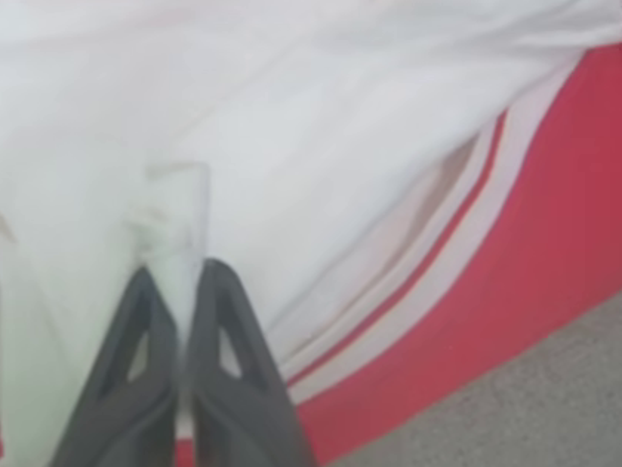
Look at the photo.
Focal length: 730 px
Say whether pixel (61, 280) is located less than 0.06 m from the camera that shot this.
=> nope
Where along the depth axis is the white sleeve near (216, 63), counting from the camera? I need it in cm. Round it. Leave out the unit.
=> 14
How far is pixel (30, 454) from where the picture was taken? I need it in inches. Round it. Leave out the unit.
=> 5
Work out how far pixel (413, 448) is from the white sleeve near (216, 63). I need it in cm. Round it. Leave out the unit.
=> 10
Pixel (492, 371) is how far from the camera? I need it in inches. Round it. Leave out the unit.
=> 7
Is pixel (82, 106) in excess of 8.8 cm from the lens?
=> yep
